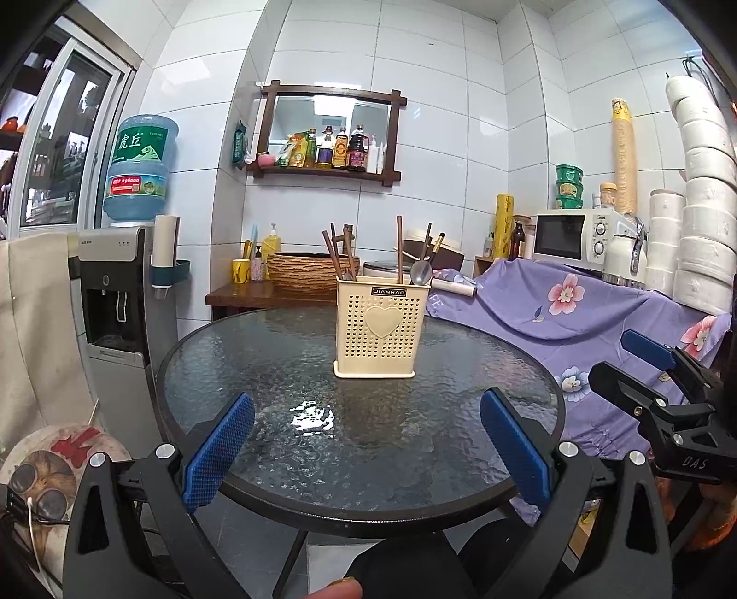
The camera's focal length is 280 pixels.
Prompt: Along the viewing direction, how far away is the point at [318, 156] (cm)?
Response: 121.6 cm.

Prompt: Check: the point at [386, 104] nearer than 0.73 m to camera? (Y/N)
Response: N.

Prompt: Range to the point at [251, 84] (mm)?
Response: 942 mm.

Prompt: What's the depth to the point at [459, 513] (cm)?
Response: 19.8 cm.

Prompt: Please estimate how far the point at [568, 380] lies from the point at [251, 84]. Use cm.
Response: 175.1 cm.

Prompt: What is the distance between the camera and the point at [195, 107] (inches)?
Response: 30.5 in.

